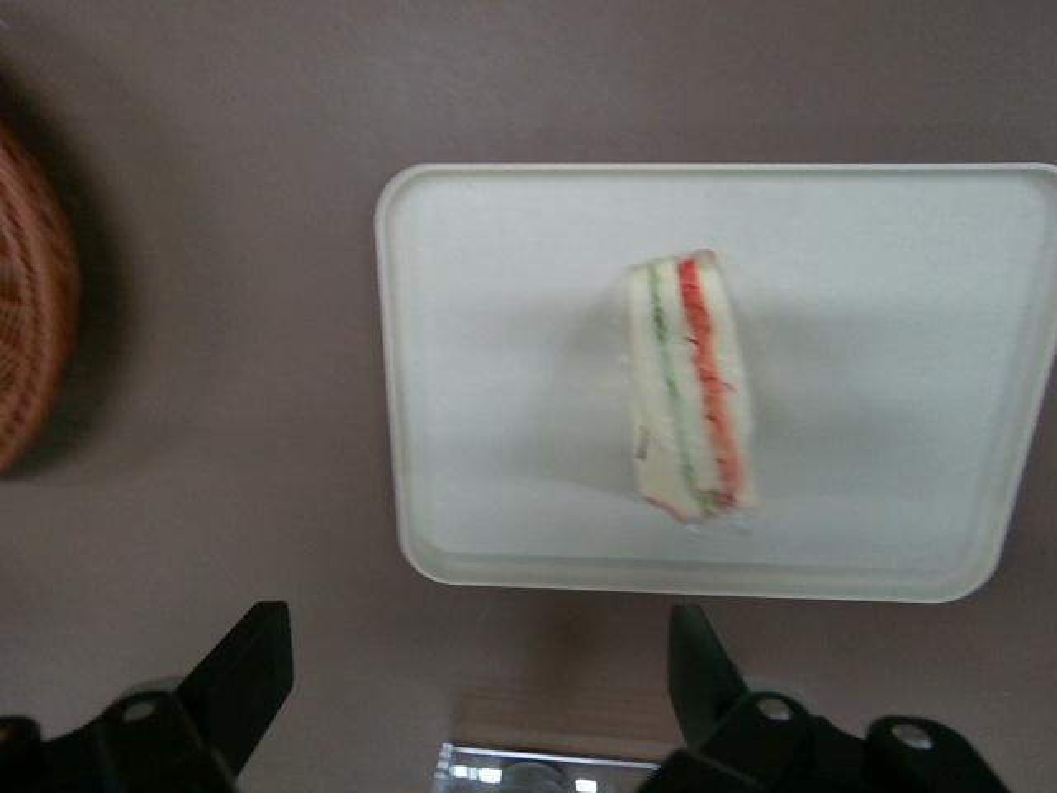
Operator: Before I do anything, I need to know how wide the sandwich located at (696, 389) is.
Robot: Approximately 60 mm.
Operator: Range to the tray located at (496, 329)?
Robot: Approximately 380 mm.
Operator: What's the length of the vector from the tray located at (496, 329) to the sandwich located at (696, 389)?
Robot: Approximately 121 mm.
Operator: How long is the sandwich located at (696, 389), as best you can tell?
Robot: Approximately 147 mm.
